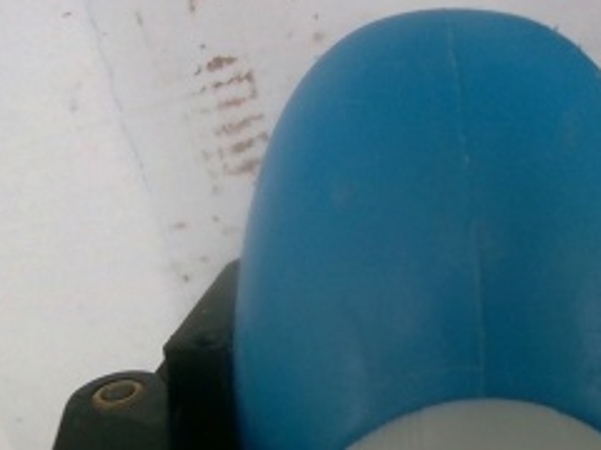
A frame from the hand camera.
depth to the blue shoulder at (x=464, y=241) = 3 in
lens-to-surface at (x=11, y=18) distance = 13 in
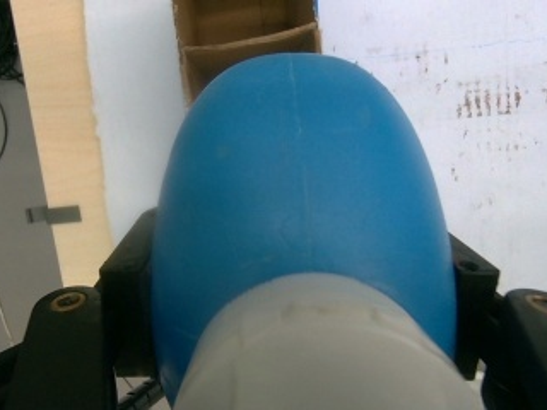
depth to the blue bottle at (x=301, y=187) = 3 in
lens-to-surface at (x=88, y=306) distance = 3 in
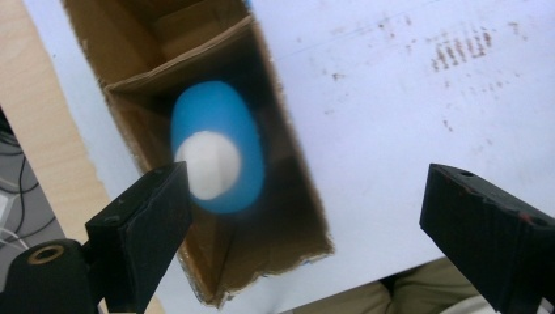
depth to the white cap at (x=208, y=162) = 5 in
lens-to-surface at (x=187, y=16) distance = 13 in
